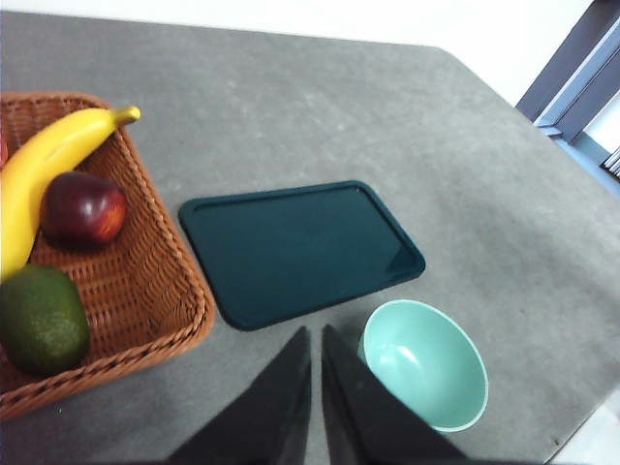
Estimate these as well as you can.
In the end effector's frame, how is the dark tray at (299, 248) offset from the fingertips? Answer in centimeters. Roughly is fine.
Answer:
In the end effector's own frame, reaching the dark tray at (299, 248) takes a move of 2 cm left, 12 cm down and 35 cm forward.
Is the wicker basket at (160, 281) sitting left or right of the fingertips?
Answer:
Looks like left.
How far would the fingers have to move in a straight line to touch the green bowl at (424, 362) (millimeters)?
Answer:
About 342 mm straight-line.
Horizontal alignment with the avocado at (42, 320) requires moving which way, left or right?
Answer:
Hmm, left.
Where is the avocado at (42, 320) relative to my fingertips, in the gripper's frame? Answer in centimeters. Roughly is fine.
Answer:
Measured from the fingertips in the gripper's own frame, the avocado at (42, 320) lies 18 cm left, 8 cm down and 14 cm forward.
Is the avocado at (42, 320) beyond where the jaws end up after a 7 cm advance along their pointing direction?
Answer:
Yes.
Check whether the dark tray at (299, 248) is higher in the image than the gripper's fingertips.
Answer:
Yes.
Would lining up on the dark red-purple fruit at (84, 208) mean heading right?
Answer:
No.
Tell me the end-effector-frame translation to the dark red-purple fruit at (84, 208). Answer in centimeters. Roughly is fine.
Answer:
You'd move 18 cm left, 3 cm down and 23 cm forward.
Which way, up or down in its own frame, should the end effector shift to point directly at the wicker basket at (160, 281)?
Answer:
In gripper coordinates, pointing straight at the wicker basket at (160, 281) requires the gripper to move down.
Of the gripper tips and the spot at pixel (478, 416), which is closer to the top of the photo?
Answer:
The gripper tips are nearer the top of the photo than the spot at pixel (478, 416).
